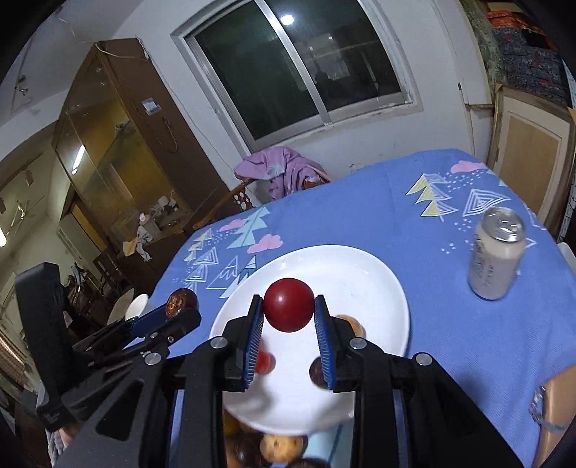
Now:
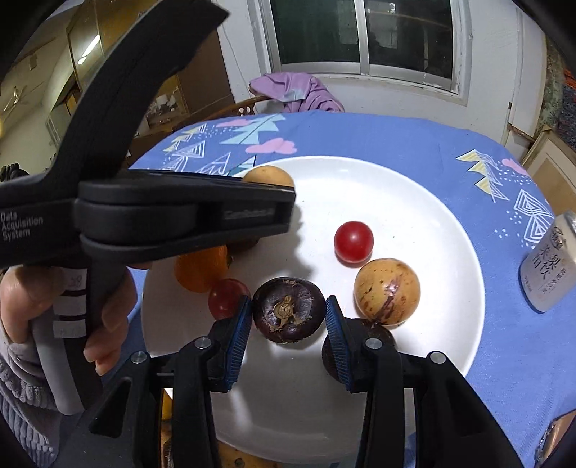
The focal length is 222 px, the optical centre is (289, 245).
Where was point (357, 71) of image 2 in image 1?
[320, 122]
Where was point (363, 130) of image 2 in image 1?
[328, 204]
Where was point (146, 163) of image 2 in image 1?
[175, 274]
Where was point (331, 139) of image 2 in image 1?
[305, 223]
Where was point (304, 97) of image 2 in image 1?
[284, 170]
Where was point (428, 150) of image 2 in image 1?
[382, 199]
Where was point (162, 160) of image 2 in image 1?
[187, 270]
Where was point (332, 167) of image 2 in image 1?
[304, 257]
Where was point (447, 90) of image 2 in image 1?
[402, 104]
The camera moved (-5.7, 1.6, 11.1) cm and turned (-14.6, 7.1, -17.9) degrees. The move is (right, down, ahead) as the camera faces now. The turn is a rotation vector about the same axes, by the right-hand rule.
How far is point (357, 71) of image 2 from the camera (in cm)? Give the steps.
In image 1: (320, 122)
Lens distortion: too large to triangulate
Depth: about 92.5 cm
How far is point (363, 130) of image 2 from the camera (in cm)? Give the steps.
In image 1: (328, 204)
Lens distortion: too large to triangulate
Depth: about 32.7 cm
